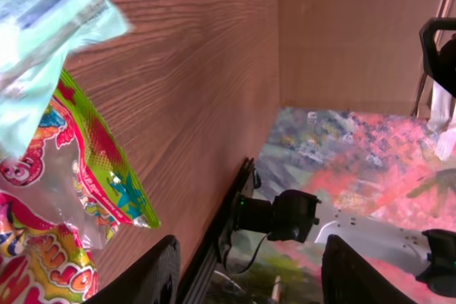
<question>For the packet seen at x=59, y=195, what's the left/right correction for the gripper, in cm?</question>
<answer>10.6 centimetres left.</answer>
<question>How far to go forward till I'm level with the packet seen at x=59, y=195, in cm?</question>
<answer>5.7 centimetres.</answer>
